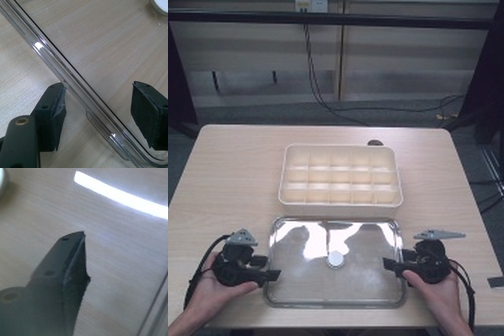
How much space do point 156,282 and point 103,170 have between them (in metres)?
0.08

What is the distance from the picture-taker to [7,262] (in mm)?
159

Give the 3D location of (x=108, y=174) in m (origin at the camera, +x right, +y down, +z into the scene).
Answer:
(0.015, -0.048, 0.149)

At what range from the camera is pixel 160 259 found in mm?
115

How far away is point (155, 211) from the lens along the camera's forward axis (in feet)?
0.41

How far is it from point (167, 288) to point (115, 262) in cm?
3.0

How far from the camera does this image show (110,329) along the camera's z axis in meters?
0.11

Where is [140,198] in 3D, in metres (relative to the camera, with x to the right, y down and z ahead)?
(0.031, -0.030, 0.133)

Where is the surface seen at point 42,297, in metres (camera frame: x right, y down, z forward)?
(-0.011, 0.012, 0.071)

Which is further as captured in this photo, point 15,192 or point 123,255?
point 15,192

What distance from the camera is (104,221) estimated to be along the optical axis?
13.8cm

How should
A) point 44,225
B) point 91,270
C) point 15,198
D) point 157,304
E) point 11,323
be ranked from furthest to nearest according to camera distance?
1. point 15,198
2. point 44,225
3. point 91,270
4. point 157,304
5. point 11,323

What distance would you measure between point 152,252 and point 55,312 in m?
0.06

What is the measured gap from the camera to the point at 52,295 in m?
0.07

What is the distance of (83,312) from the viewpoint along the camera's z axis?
0.407ft

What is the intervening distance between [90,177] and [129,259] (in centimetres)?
6.3

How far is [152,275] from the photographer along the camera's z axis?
0.374 ft

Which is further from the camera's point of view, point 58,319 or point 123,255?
point 123,255

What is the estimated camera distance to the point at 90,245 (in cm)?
13.7

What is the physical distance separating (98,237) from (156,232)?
0.03m

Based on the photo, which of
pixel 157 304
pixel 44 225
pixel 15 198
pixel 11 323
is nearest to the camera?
pixel 11 323

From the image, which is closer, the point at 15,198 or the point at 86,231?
the point at 86,231

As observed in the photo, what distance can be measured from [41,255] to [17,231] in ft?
0.09
